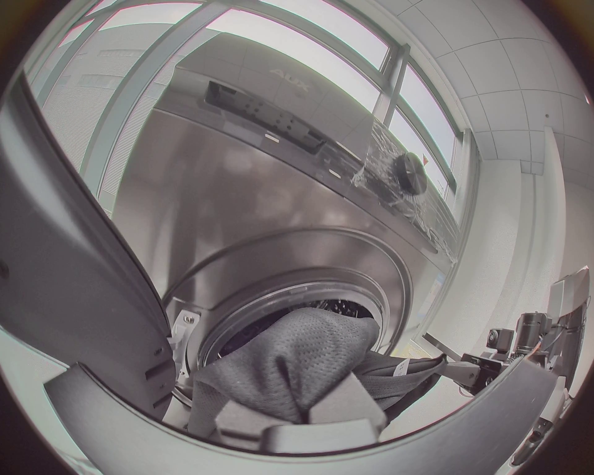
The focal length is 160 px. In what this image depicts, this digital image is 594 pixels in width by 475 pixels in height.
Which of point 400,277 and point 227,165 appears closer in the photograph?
point 227,165

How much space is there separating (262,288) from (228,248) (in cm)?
5.7

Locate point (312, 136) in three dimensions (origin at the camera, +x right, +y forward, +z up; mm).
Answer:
(16, 135, 94)

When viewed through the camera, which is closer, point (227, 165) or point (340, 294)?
point (227, 165)

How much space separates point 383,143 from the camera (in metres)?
0.16

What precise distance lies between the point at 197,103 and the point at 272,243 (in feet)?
0.49

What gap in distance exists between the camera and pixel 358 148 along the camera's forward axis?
0.486ft

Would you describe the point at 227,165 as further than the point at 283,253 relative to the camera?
No

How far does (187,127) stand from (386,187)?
0.697ft

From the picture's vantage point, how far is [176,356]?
0.14 m

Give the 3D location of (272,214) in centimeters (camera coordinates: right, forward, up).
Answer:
(-2.2, 14.6, 2.0)

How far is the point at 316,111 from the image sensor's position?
12.8cm

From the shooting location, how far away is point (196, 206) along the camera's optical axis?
12.5 cm

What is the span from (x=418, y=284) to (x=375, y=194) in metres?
0.22

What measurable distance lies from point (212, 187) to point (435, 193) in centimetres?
33.0

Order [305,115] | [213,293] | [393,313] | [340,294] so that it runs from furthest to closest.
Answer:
[393,313]
[340,294]
[213,293]
[305,115]

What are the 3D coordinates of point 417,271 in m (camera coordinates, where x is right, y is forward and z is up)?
(0.213, 0.239, -0.061)

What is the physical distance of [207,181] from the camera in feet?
0.40

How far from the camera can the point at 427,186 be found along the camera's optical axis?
0.21 meters

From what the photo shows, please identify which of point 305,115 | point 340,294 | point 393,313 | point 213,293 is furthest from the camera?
point 393,313

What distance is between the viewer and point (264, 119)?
0.12 metres

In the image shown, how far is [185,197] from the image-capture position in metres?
0.12

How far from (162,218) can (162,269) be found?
0.165 ft
